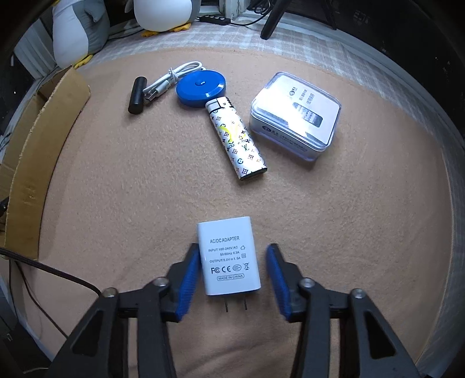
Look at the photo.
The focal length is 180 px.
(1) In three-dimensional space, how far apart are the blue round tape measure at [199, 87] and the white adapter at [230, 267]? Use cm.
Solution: 16.1 centimetres
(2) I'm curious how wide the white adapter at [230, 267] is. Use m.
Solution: 0.034 metres
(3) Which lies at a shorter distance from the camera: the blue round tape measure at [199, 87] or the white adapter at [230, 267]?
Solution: the white adapter
